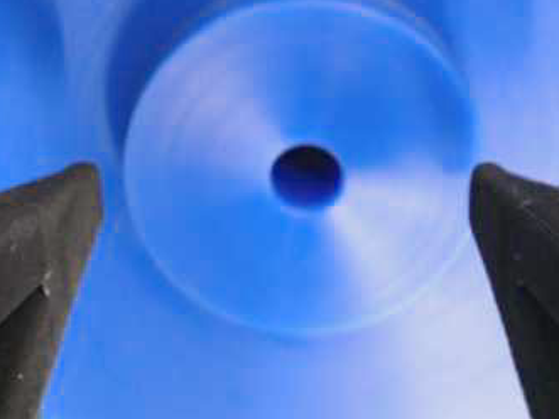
Q1. How far off is point (86,120) from whoever took this picture? Report lengths in m. Round it.
A1. 0.19 metres.

Q2. What is the depth value of point (21,174)? Report lengths in m. Round it.
A2. 0.20 metres.

Q3. Checking: how far is point (31,289) from my camera right now? Report lengths in m. Round it.
A3. 0.14 metres.

Q4. Is the camera more than 0.43 metres away from point (85,132)? Return a boolean.
A4. False

Q5. How far apart, point to point, are point (86,120) and point (31,289)? Report lengths in m. Round it.
A5. 0.06 metres.

Q6. Let me know the depth of point (502,71). Report lengths in m. Round it.
A6. 0.19 metres.

